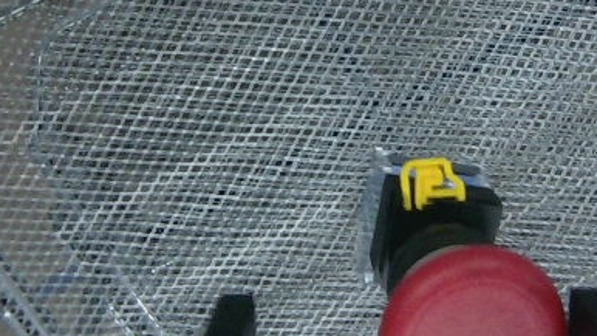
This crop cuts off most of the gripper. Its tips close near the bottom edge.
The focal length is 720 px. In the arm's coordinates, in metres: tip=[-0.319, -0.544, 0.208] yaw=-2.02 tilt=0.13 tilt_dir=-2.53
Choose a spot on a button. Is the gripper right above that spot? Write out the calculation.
Button: pixel (469, 319)
Where the gripper would land: (410, 324)
Offset right in the picture ≈ 0.013 m
Offset up in the picture ≈ 0.002 m
Picture right, in the arm's axes = (cos(yaw), sin(yaw)) = (cos(-2.02), sin(-2.02)) = (-0.434, -0.901)
Picture up, in the arm's axes = (-sin(yaw), cos(yaw)) = (0.901, -0.434)
Move = offset right × picture right + offset up × picture up = 0.013 × (-0.434, -0.901) + 0.002 × (0.901, -0.434) = (-0.004, -0.013) m
Goal = tip + move = (-0.319, -0.544) + (-0.004, -0.013) = (-0.323, -0.557) m
Distance to move = √((-0.004)² + (-0.013)²) = 0.014 m
Lined up (within 0.02 m)? 0.014 < 0.02, so yes
